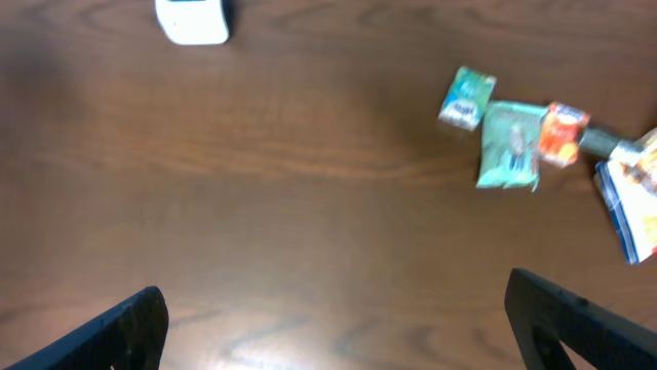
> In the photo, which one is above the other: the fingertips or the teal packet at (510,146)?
The teal packet at (510,146).
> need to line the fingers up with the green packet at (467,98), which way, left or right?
Right.
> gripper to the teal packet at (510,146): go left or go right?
Right.
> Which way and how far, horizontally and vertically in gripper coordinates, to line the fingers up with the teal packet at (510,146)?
0.239 metres right and 0.064 metres down.
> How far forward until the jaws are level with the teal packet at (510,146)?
Approximately 0.342 metres.
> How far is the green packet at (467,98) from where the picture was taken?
Approximately 0.453 metres.
